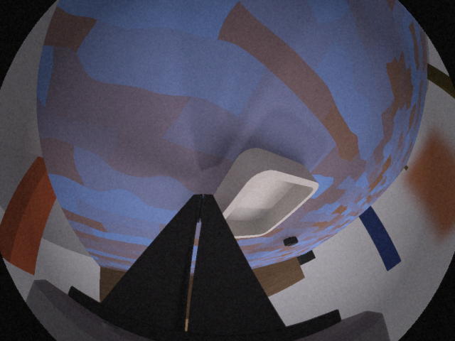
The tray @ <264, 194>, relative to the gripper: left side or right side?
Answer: right
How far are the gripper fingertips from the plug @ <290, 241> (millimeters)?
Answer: 272
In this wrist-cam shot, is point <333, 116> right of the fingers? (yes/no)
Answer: Yes.
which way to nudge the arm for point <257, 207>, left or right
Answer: right
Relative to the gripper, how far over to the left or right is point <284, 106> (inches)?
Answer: 2.0 to the right
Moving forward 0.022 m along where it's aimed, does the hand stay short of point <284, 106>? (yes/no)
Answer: No.
